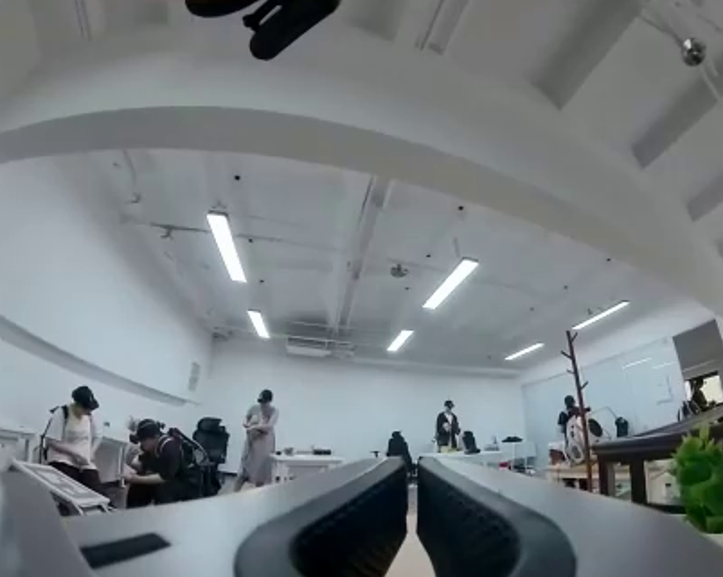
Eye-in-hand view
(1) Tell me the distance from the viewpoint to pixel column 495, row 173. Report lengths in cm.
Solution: It's about 108.0 cm away.
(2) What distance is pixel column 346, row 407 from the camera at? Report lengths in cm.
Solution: About 566.8 cm from the camera.
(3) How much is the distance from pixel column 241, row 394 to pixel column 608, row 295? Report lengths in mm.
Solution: Straight line: 8008 mm.
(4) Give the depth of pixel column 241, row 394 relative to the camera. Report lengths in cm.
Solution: Estimated at 553.4 cm.
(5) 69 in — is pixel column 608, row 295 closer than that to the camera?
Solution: nope
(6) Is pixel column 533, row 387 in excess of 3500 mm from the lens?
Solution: yep
